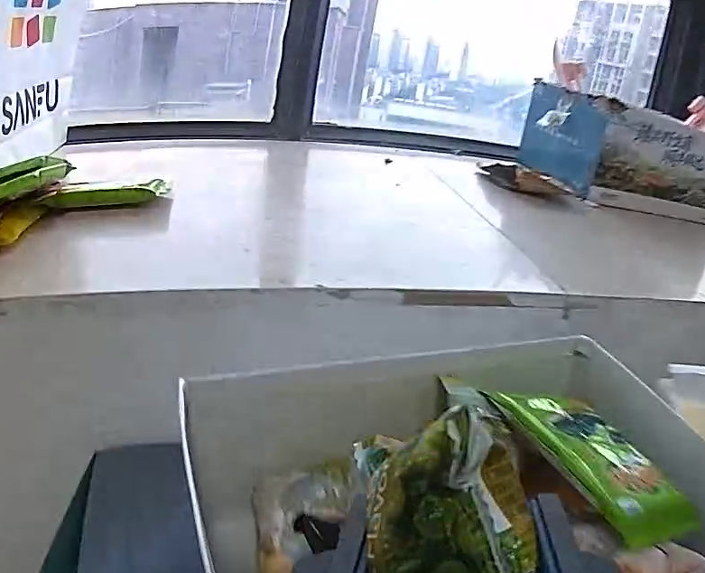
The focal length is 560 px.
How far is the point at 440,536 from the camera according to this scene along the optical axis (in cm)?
8.5

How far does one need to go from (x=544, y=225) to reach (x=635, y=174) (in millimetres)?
251

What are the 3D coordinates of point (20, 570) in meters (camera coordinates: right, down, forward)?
(-0.354, 0.262, 0.436)

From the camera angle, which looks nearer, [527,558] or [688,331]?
[527,558]

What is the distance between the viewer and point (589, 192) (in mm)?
740

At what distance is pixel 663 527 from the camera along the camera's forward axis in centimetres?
24.0

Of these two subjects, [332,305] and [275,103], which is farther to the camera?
[275,103]

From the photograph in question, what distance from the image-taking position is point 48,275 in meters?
0.377

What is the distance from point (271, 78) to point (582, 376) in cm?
70.3

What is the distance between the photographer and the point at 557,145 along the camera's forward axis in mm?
810

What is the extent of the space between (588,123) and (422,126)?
30.6cm

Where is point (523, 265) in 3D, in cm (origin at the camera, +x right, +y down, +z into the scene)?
(15.2, -2.1, 48.4)

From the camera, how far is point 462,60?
90.6cm

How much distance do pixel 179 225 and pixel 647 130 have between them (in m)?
0.638

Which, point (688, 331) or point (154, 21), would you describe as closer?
point (688, 331)

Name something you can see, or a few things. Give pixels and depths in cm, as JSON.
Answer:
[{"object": "white box", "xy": [214, 510], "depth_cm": 33.6}]

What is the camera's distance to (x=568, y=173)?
786 millimetres

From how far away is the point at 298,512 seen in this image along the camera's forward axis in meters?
0.282
